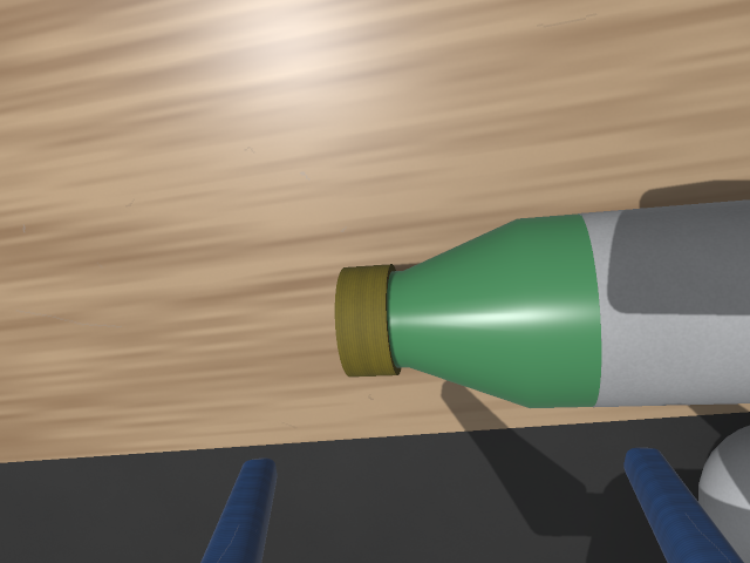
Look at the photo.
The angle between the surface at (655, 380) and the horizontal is 26 degrees.
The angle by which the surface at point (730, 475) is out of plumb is 12 degrees.
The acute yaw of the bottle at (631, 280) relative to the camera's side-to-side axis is 6 degrees.
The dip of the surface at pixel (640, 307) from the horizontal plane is 17 degrees.
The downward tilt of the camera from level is 72 degrees.
